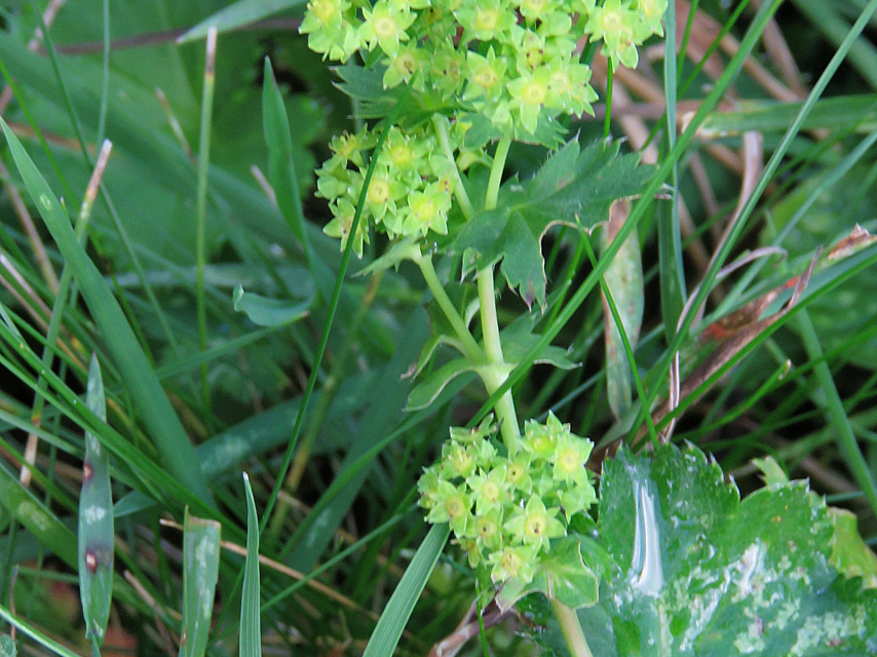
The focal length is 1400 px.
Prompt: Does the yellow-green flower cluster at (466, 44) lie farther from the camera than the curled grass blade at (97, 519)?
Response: No

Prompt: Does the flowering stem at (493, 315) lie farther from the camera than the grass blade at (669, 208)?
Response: No

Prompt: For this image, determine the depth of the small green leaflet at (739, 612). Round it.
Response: 11 centimeters

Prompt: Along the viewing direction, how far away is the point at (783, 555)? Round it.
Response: 11 centimeters

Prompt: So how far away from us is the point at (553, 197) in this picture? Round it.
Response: 10 centimeters

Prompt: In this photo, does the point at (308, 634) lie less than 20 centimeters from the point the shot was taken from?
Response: Yes

